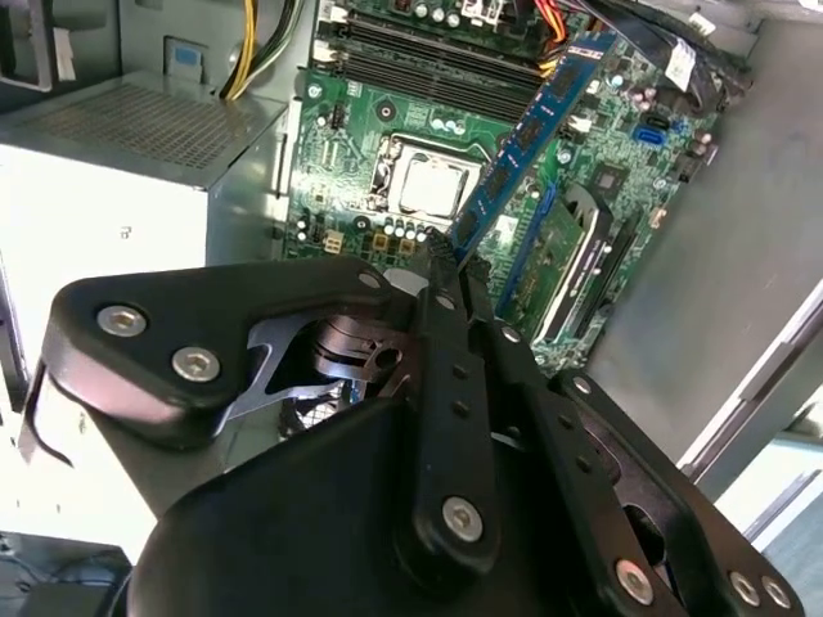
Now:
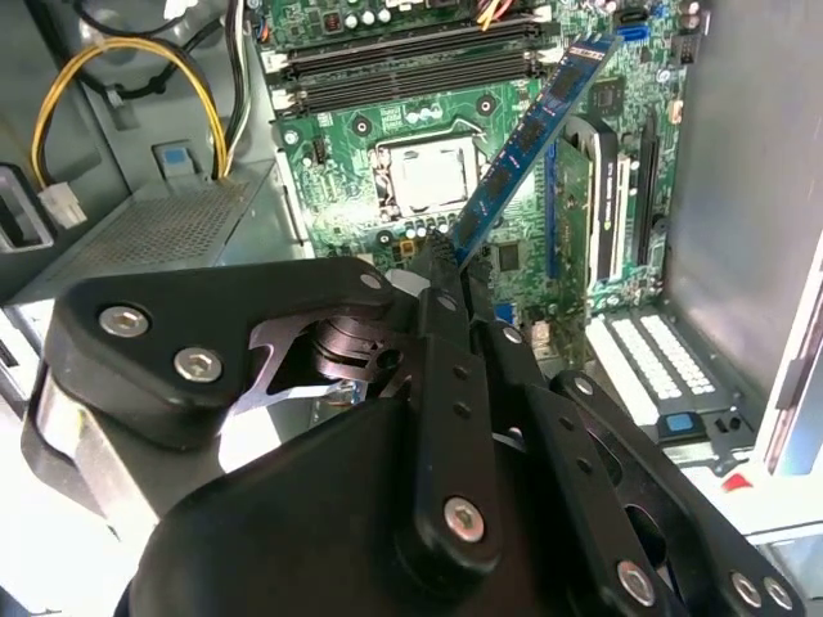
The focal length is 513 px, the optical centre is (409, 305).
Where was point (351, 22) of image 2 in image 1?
[421, 11]
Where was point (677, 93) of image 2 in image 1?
[663, 202]
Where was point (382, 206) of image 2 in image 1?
[373, 193]
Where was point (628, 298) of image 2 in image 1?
[552, 363]
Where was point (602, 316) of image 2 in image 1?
hidden
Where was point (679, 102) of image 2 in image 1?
[663, 211]
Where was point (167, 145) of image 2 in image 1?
[182, 42]
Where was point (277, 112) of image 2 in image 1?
[312, 61]
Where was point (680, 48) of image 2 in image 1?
[682, 166]
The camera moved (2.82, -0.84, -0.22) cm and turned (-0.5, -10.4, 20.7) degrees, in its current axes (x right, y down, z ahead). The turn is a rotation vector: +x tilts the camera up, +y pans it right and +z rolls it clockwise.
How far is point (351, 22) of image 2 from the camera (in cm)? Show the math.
Match in image 1: (421, 11)
Lens distortion: small
Corrected for the turn = (421, 11) rotated by (0.5, 10.4, -20.7) degrees = (406, 3)
Disparity in x = 406 - 351 = 55 px
Pixels from centre = 406 - 409 = -3 px
Depth = (focal length * move right - pixels from centre * move ahead) / disparity = (513 * 2.82 - (-3) * (-0.22)) / 55 = (1446.66 - 0.66) / 55 = 1446 / 55 = 26.3 cm
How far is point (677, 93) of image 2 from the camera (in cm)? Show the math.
Match in image 1: (663, 202)
Lens distortion: small
Corrected for the turn = (663, 202) rotated by (0.5, 10.4, -20.7) degrees = (728, 76)
Disparity in x = 728 - 677 = 51 px
Pixels from centre = 728 - 409 = 319 px
Depth = (focal length * move right - pixels from centre * move ahead) / disparity = (513 * 2.82 - 319 * (-0.22)) / 51 = (1446.66 - (-70.18)) / 51 = 1516.84 / 51 = 29.7 cm
